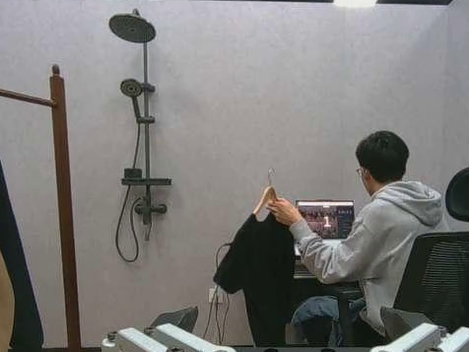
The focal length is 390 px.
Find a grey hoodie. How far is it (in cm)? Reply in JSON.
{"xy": [404, 212], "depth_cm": 136.2}
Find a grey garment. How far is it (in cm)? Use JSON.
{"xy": [322, 306], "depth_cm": 169.4}
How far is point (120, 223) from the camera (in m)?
2.41
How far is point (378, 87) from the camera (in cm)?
238.5
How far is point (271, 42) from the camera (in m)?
2.34
